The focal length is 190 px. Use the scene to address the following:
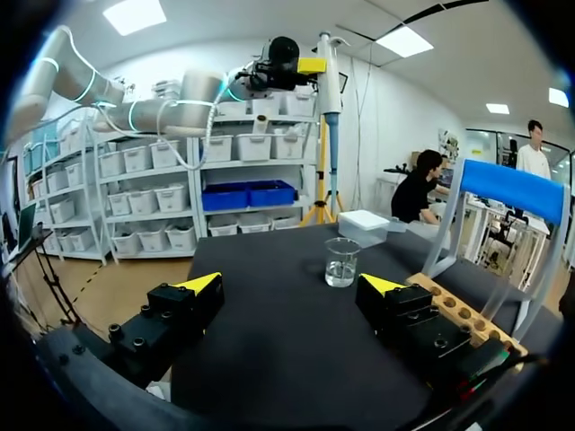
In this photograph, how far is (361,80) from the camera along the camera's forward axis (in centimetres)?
219.5

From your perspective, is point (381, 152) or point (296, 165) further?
point (381, 152)

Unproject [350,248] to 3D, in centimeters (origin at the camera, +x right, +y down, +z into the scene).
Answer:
(11.4, 7.4, 34.8)

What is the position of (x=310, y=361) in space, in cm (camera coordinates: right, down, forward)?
(2.5, 19.5, 18.5)

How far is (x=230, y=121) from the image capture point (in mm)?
1576

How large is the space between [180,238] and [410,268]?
1.85m

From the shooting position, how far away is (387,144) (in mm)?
2610

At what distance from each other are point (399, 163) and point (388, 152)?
1.099 feet

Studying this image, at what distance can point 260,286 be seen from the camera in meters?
0.34

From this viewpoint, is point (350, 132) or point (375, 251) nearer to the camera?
point (375, 251)

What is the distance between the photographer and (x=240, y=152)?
1.57 m

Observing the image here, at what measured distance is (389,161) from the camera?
2696 mm

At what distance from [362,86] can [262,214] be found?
2.31 m

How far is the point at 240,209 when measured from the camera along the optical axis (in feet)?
5.50

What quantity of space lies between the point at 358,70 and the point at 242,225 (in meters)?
2.72

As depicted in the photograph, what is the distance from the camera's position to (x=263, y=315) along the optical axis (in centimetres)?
27.0

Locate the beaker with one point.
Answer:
(342, 262)

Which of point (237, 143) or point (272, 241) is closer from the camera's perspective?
point (272, 241)
